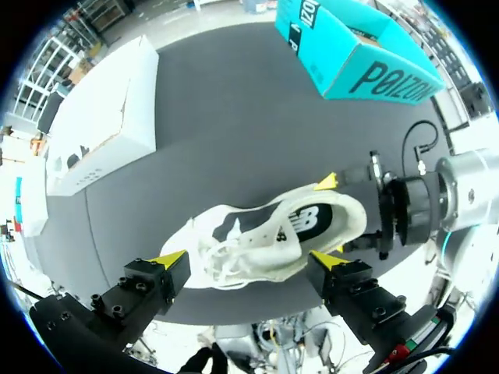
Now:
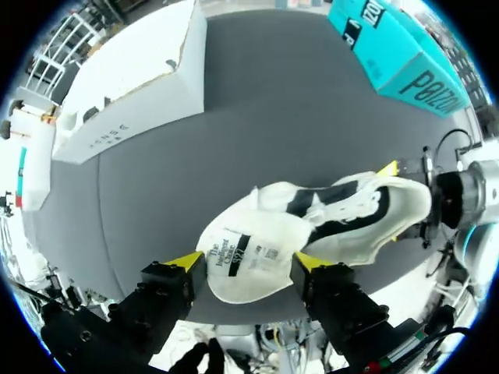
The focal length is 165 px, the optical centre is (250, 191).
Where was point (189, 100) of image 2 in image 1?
[140, 147]
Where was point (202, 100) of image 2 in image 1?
[153, 141]
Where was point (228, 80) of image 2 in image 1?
[173, 117]
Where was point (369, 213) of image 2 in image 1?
[304, 229]
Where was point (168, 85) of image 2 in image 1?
[119, 141]
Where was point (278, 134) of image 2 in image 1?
[215, 164]
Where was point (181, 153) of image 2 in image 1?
[143, 187]
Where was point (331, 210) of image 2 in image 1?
[246, 235]
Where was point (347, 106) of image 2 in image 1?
[285, 121]
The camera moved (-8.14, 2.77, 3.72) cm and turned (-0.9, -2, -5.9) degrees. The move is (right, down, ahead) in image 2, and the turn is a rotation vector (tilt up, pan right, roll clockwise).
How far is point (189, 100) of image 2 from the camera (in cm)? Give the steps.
Same point in image 1: (140, 147)
Lens distortion: too large to triangulate
Depth by eye ≈ 18.5 cm
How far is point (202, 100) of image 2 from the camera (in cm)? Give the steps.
Same point in image 1: (153, 141)
Lens distortion: too large to triangulate
Depth by eye ≈ 21.6 cm
